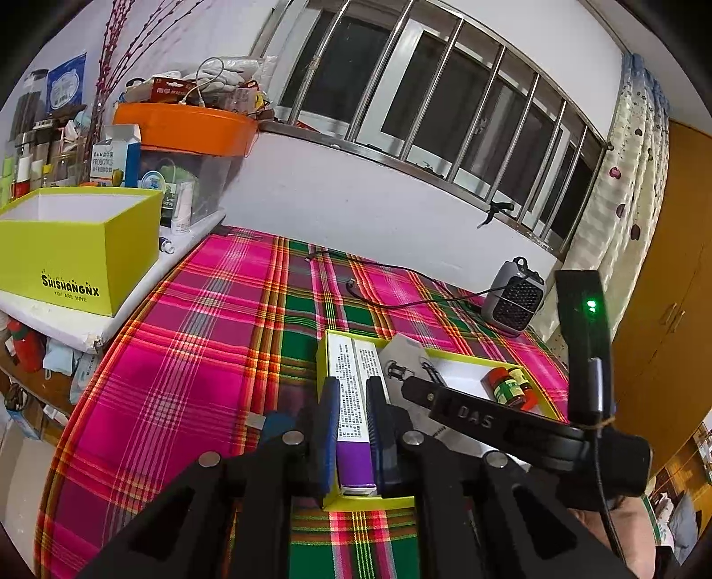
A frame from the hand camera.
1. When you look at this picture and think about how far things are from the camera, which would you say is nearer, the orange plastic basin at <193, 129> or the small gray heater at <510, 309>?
The orange plastic basin
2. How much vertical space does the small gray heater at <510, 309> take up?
12.6 centimetres
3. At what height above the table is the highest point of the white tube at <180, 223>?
8.2 centimetres
